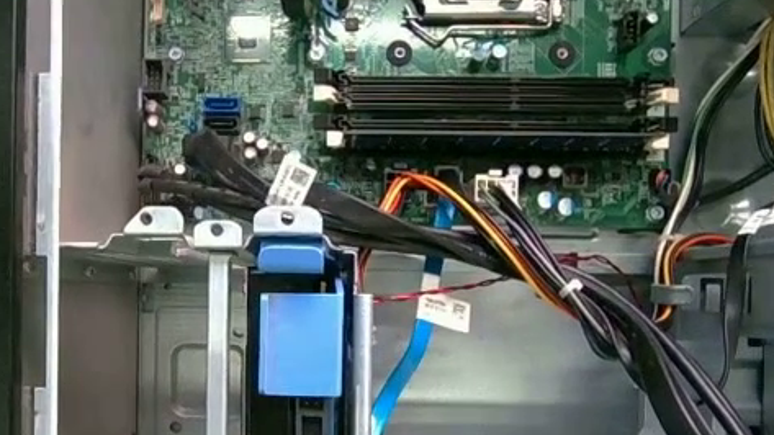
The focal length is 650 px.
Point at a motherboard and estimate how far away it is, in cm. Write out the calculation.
Location: (483, 43)
Opposite edges: (144, 65), (673, 65)
Size in pixels = 673 - 144 = 529 px
Physical size ~ 24.2 cm
Distance from the camera = focal length * physical size / size in pixels = 650 * 24.2 / 529 = 29.7 cm
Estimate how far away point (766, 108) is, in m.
0.270
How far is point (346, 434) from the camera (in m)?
0.174
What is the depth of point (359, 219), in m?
0.241
